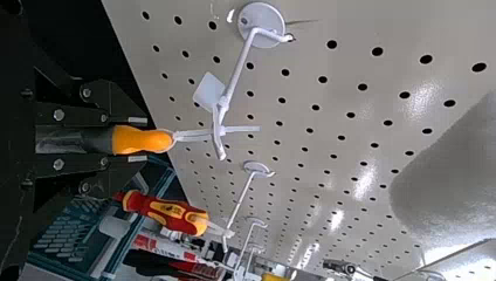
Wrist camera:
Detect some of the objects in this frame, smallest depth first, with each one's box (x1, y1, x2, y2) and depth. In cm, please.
- white metal pegboard hook: [193, 2, 294, 160], 17.0 cm
- red and yellow screwdriver: [113, 191, 209, 237], 26.5 cm
- white metal pegboard hook: [222, 160, 275, 253], 31.1 cm
- white metal pegboard hook: [234, 217, 268, 281], 43.9 cm
- white metal pegboard hook: [244, 242, 266, 275], 56.2 cm

